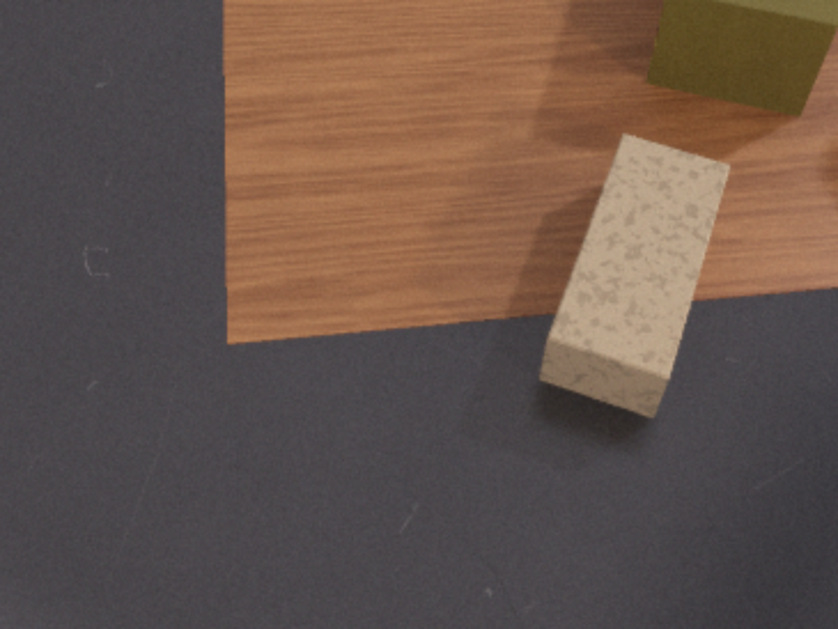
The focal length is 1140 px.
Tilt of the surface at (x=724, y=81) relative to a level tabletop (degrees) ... 90
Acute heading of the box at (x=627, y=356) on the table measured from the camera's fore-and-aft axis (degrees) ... 21
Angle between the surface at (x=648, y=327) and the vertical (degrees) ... 90
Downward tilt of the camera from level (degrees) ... 59
